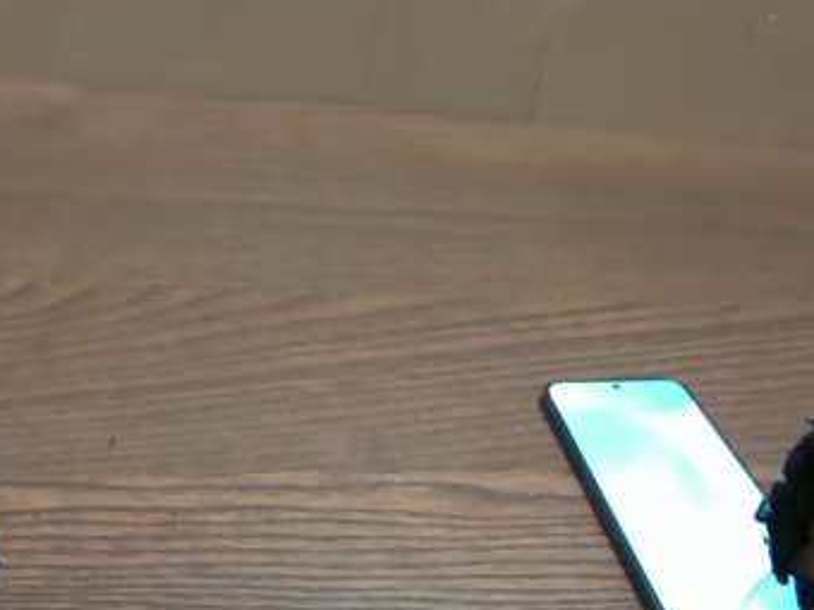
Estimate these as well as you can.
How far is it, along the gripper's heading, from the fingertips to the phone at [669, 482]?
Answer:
17.3 cm
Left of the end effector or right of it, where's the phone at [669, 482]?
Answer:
right
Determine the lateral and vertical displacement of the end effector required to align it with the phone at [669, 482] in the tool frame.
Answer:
13.1 cm to the right, 17.0 cm down
